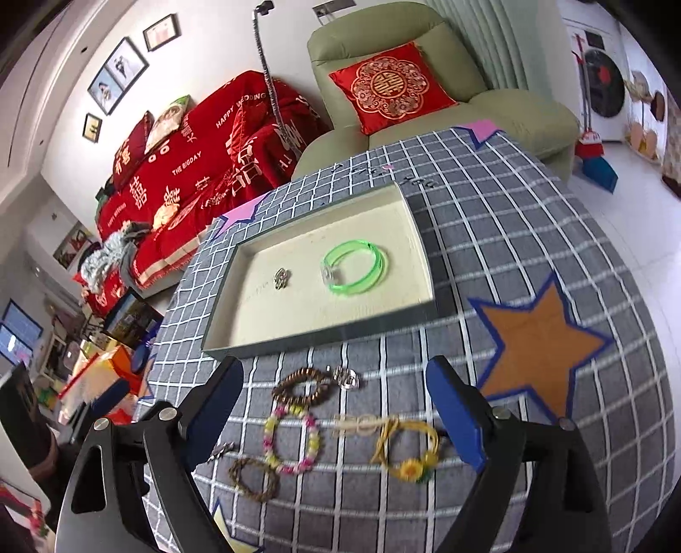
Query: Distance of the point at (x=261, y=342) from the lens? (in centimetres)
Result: 26.8 cm
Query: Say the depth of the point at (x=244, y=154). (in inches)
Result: 34.1 in
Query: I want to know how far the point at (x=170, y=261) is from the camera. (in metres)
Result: 1.345 m
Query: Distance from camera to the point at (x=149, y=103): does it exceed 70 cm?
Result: yes
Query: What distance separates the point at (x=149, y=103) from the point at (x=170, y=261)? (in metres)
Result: 1.401 m
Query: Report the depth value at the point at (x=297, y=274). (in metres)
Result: 0.356 m
